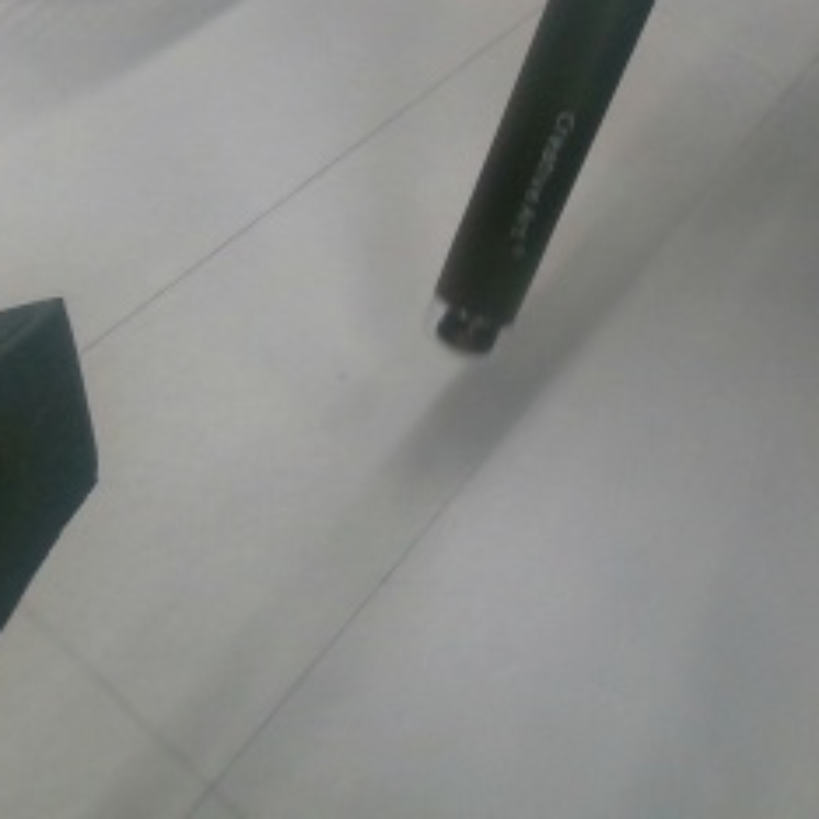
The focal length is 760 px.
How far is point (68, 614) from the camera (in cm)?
15.9
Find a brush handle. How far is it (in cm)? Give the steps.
Pixel: (537, 155)
Endpoints: (496, 137), (579, 173)
Size in pixels = sqrt((579 - 496)^2 + (173 - 137)^2) = 90 px
Real size: about 1.8 cm
Depth = focal length * real size / size in pixels = 760 * 1.8 / 90 = 15.2 cm
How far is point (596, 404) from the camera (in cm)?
20.8
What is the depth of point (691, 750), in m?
0.17
